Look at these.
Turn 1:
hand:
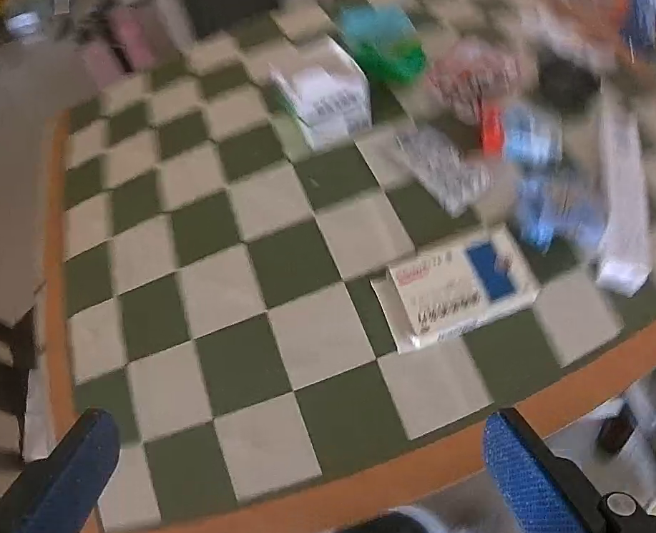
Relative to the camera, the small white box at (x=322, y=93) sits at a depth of 43.9 cm.
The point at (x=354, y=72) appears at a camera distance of 43.8 cm.
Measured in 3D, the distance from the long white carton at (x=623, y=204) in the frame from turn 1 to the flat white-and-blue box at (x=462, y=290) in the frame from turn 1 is 19.9 cm.
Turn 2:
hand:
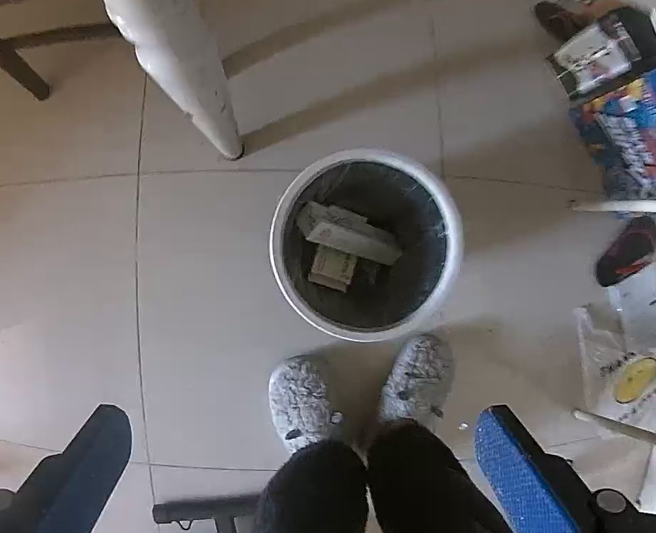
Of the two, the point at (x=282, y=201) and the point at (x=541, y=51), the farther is the point at (x=541, y=51).
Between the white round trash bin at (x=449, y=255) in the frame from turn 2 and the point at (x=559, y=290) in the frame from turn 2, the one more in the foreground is the white round trash bin at (x=449, y=255) in the frame from turn 2.
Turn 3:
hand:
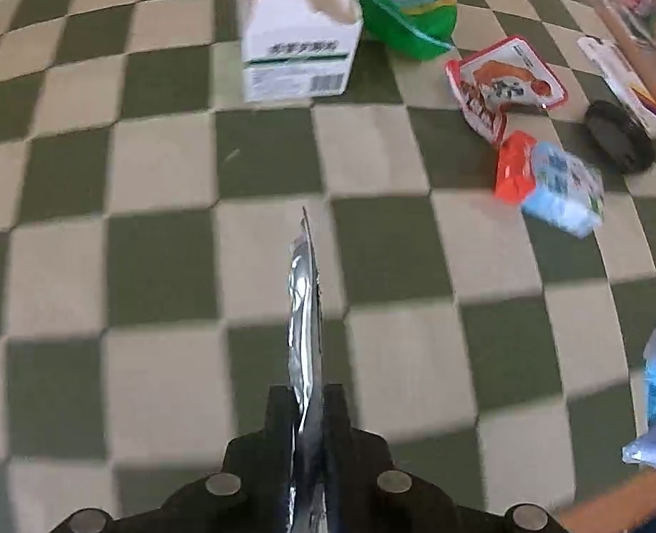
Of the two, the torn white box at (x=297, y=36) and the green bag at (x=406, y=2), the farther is the green bag.
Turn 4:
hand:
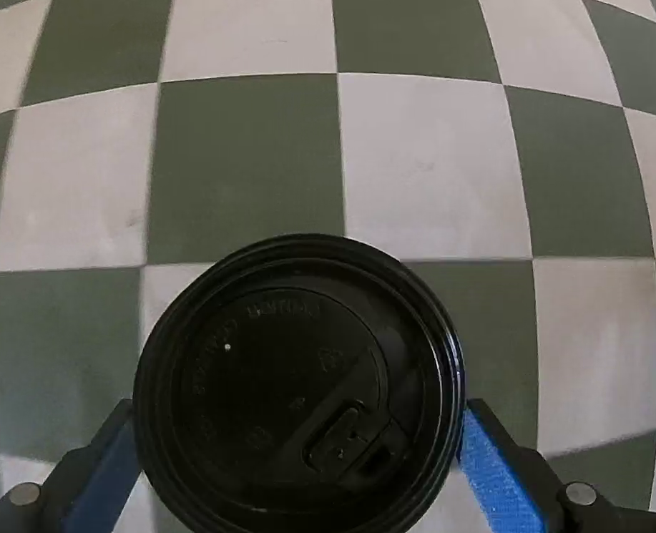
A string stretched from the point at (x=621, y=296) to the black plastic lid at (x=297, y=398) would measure 20.5 cm.
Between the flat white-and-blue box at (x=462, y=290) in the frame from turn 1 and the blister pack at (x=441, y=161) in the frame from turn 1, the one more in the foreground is the flat white-and-blue box.
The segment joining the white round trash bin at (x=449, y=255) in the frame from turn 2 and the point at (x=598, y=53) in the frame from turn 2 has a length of 58.9 cm.
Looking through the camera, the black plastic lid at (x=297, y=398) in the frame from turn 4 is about 9.4 cm away.
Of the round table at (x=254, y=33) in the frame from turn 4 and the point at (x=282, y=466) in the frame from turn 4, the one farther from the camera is the round table at (x=254, y=33) in the frame from turn 4.
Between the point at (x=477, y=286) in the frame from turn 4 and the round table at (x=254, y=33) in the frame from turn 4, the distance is 18.1 cm.
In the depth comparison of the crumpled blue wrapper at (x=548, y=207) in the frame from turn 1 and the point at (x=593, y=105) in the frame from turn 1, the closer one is the crumpled blue wrapper at (x=548, y=207) in the frame from turn 1.
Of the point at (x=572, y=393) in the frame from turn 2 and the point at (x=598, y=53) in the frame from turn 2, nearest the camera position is the point at (x=598, y=53) in the frame from turn 2.
